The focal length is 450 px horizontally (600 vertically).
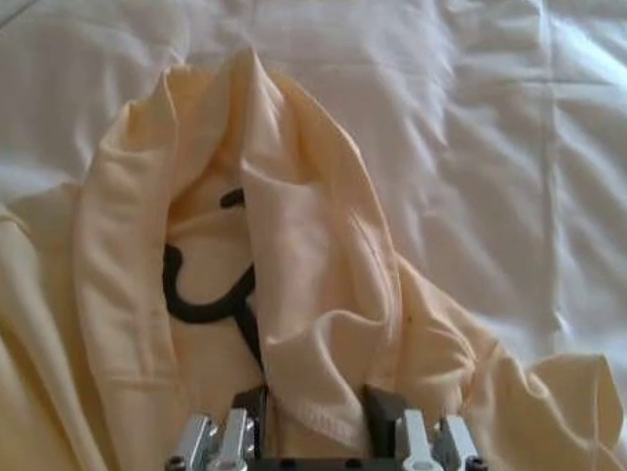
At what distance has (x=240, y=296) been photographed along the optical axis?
27.8 cm

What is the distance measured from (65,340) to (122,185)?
0.331 ft

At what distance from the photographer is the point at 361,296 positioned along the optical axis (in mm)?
249

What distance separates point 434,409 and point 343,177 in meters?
0.124

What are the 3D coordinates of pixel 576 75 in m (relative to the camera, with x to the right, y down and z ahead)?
(0.234, -0.107, 0.418)

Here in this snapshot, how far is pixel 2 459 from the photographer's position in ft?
0.684

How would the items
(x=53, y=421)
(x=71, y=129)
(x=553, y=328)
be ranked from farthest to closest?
(x=71, y=129), (x=553, y=328), (x=53, y=421)

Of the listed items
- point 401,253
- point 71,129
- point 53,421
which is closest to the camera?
point 53,421

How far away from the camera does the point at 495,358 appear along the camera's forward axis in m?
0.228

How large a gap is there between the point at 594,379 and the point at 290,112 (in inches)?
9.08

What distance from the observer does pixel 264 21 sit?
529 mm

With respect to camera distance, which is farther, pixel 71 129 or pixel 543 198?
pixel 71 129

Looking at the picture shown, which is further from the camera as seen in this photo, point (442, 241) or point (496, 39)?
point (496, 39)

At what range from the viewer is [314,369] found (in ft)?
0.683

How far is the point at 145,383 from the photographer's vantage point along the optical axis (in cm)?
23.9

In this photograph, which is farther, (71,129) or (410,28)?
(410,28)

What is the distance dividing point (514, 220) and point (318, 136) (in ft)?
0.465

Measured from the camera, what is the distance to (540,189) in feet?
1.087

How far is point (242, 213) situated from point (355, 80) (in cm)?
17.3

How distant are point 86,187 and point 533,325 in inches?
12.17

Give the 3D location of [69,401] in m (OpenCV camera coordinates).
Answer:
(-0.130, 0.066, 0.229)

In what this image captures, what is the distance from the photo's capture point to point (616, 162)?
13.45 inches

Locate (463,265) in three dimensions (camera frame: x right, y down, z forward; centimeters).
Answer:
(9.7, 1.5, 29.6)
